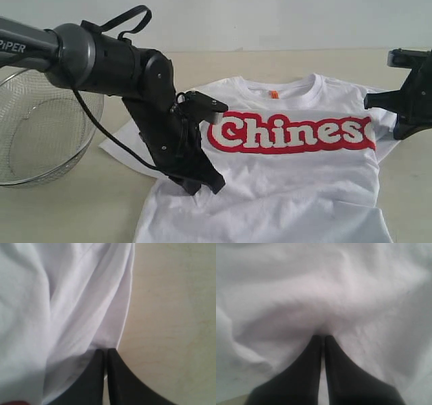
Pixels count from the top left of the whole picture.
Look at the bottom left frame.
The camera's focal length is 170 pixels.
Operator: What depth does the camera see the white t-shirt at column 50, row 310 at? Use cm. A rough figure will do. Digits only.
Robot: 11
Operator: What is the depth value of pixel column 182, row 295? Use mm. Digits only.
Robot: 116
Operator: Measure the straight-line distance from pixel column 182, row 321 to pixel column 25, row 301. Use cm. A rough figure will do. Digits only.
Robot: 11
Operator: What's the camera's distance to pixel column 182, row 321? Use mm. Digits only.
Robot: 119
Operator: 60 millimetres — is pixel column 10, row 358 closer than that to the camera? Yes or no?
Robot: no
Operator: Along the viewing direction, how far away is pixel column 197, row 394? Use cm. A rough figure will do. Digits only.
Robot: 13
